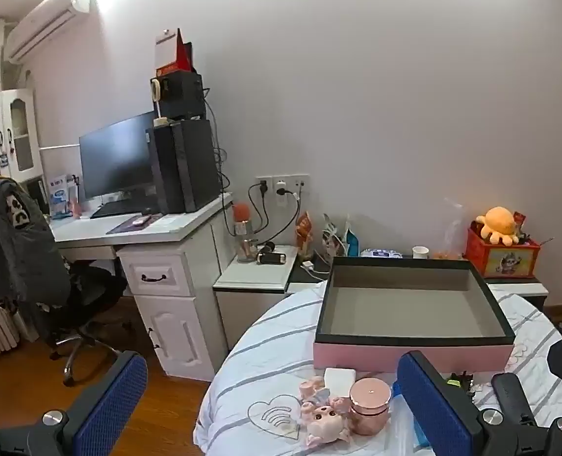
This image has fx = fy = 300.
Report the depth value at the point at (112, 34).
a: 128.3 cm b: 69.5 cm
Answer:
a
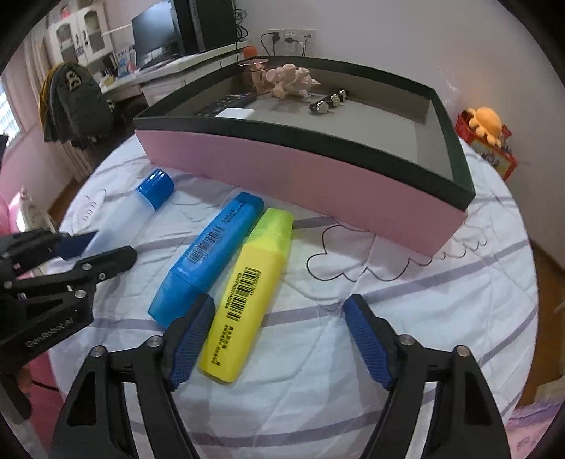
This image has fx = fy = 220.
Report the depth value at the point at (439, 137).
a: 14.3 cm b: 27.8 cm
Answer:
a
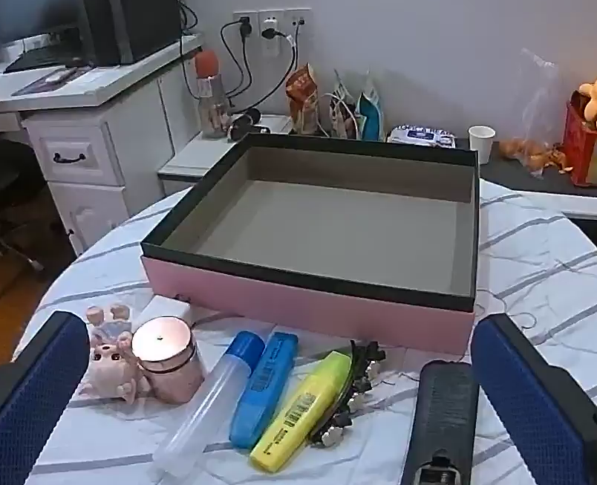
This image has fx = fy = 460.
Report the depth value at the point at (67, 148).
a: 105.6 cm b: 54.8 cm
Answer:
a
